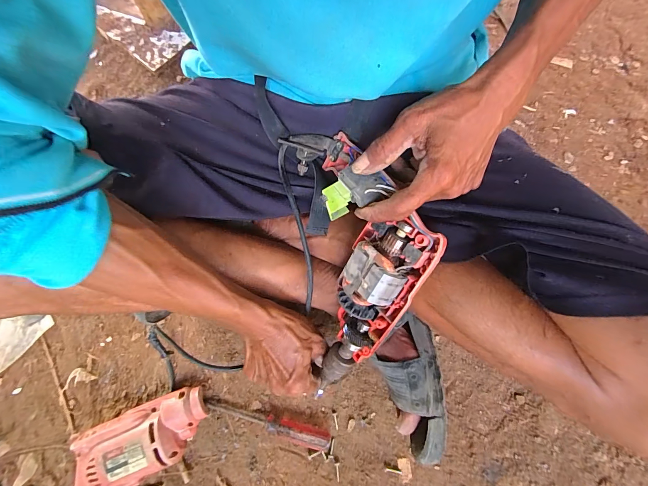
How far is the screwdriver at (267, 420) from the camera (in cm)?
38.0
